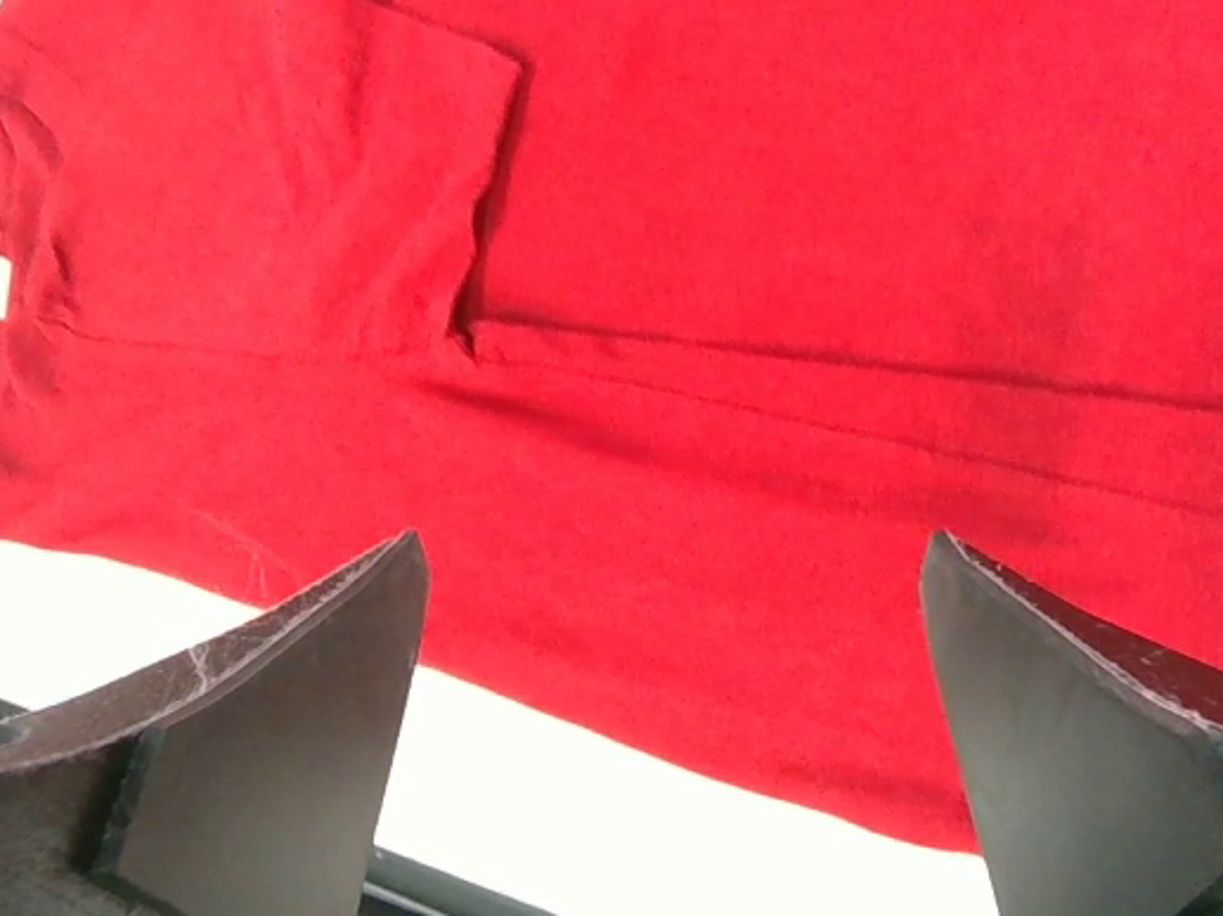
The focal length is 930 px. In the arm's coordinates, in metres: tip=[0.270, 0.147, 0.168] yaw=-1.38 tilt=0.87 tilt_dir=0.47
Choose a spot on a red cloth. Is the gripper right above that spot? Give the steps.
Red cloth: at (987, 204)
Spot straight below the gripper: (824, 480)
Offset right in the picture ≈ 0.050 m
Offset up in the picture ≈ 0.085 m
Picture right, in the arm's axes = (cos(yaw), sin(yaw)) = (cos(-1.38), sin(-1.38)) = (0.190, -0.982)
Picture up, in the arm's axes = (-sin(yaw), cos(yaw)) = (0.982, 0.190)
Move = offset right · picture right + offset up · picture up = 0.050 · (0.190, -0.982) + 0.085 · (0.982, 0.190) = (0.093, -0.033) m
Target = tip + move = (0.270, 0.147) + (0.093, -0.033) = (0.363, 0.114) m
Distance to move = √(0.093² + (-0.033)²) = 0.099 m
Lined up (within 0.02 m)? 0.099 ≥ 0.02, so no
